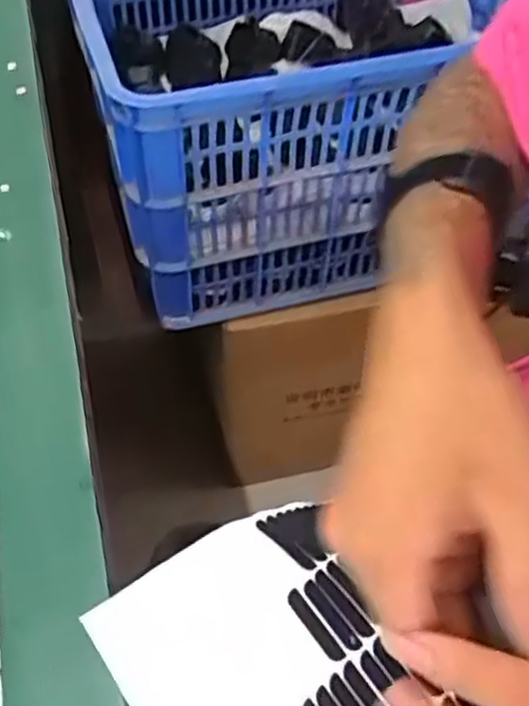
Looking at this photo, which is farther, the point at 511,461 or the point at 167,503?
the point at 167,503

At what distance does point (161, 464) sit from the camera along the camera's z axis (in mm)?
1082

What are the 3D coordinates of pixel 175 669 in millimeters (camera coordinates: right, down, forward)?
(-38, 135, 303)

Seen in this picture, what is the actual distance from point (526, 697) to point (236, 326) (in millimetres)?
636

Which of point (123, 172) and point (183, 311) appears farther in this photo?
point (183, 311)

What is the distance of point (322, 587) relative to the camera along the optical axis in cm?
34.5

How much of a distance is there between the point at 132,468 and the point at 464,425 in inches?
33.82

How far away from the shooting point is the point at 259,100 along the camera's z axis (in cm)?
62.4

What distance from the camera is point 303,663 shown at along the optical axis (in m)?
0.323

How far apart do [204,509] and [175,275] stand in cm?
45.4

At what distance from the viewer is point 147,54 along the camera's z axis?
0.897 m

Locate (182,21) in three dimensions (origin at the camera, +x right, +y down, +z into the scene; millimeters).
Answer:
(-105, -413, 930)

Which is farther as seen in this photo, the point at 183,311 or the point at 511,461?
the point at 183,311

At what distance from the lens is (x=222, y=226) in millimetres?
743

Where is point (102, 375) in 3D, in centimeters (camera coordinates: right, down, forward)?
(-23.3, 3.3, 103.3)

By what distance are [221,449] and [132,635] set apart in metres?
0.814

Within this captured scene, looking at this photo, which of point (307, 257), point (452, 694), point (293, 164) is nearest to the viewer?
point (452, 694)

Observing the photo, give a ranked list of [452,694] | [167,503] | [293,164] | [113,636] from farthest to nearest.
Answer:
[167,503]
[293,164]
[113,636]
[452,694]

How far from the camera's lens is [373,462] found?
26.5 cm

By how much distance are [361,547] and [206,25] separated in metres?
0.843

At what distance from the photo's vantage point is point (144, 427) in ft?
3.514

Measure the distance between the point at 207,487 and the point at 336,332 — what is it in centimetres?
36.7

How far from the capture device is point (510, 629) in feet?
0.782
